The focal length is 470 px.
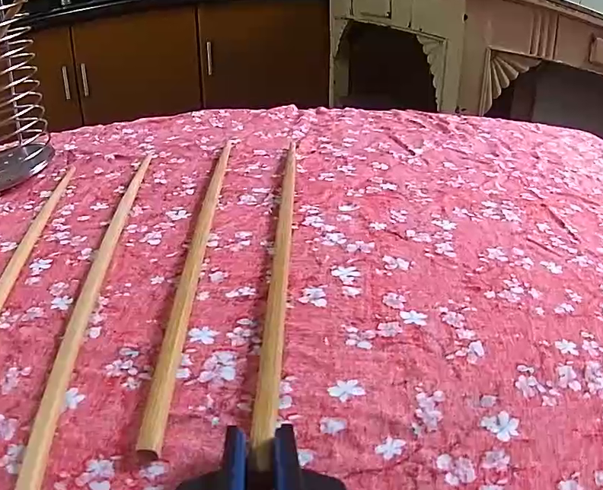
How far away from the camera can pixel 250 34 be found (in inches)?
51.65

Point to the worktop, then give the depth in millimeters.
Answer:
(566, 287), 202 millimeters

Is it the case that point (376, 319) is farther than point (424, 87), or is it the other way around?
point (424, 87)

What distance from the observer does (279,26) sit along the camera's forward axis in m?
1.319

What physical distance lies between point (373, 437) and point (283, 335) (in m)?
0.050

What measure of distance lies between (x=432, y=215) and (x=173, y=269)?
0.469ft

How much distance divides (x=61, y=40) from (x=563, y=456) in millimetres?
1461

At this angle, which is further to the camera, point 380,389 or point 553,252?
point 553,252

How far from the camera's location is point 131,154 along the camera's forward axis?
0.330 m

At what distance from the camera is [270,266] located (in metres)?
0.200

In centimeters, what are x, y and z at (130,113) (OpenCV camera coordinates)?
(-51.0, -42.0, 133.9)

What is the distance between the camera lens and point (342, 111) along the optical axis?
44.7 centimetres

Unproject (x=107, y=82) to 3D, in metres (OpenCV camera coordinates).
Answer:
(-0.561, -0.510, 1.266)

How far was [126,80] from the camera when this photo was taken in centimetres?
128.1

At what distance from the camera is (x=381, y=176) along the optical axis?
30.2cm

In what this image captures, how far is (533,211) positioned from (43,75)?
54.36 inches

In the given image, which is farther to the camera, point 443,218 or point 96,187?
point 96,187

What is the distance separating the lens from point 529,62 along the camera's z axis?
27.77 inches
